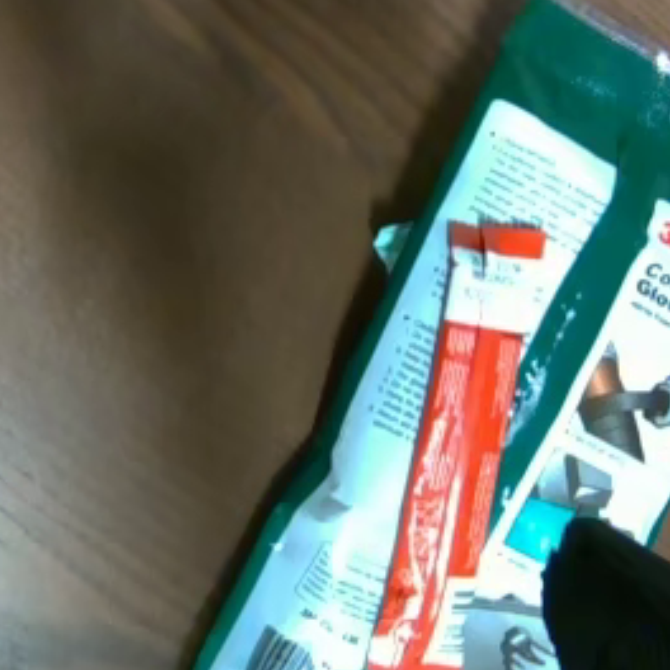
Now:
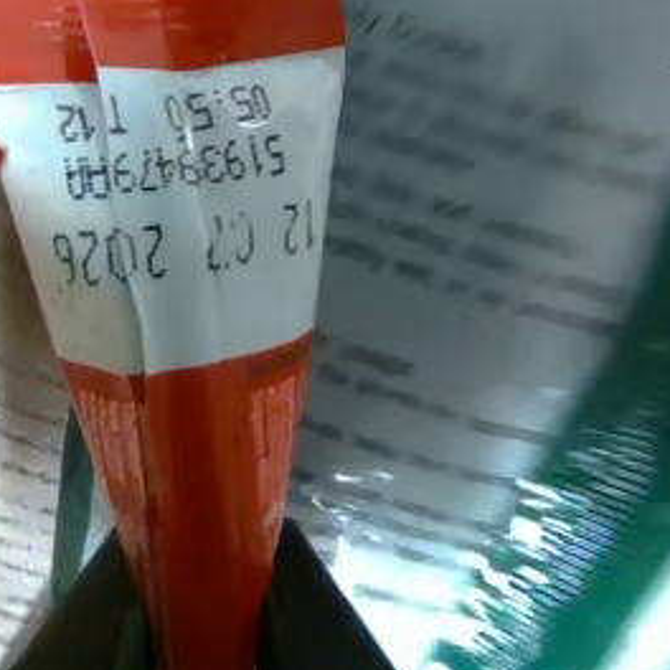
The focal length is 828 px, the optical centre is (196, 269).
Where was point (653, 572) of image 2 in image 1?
[536, 439]
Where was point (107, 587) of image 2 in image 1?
on the gripper
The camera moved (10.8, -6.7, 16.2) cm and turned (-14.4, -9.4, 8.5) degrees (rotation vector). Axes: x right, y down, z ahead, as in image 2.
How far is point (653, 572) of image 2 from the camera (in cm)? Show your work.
Match in image 1: (536, 439)
Lens distortion: small
Without the rotation = (536, 439) rotated by (14.4, 9.4, -8.5) degrees = (710, 168)
Disparity in y = 168 - 572 = -404 px
Pixels from centre = 168 - 269 = -101 px
Depth = (focal length * move down - pixels from centre * move ahead) / disparity = (828 * (-6.7) - (-101) * 16.2) / (-404) = (-5547.6 - (-1636.2)) / (-404) = -3911.4 / (-404) = 9.7 cm
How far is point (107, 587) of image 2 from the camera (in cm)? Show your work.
Match in image 1: it moves with the camera, so can't triangulate
Estimated depth: about 7.5 cm
